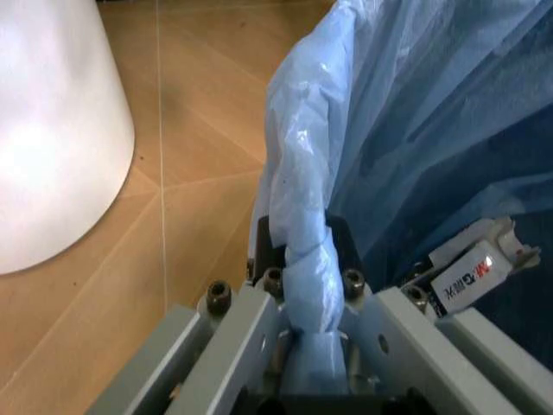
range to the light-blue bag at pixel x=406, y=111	176 mm
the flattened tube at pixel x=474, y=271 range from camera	184 mm
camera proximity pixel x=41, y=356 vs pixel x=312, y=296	pixel x=312, y=296
